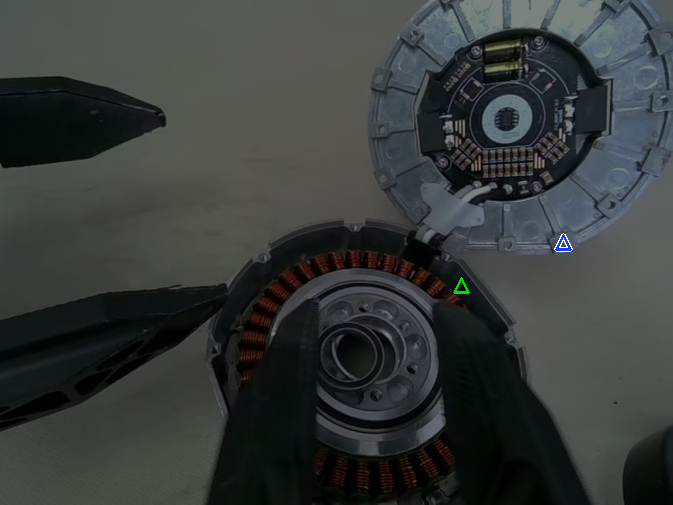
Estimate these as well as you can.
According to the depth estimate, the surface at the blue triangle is 12.7 cm from the camera.
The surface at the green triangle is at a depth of 13.8 cm.
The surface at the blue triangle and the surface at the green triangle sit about 3.4 cm from each other.
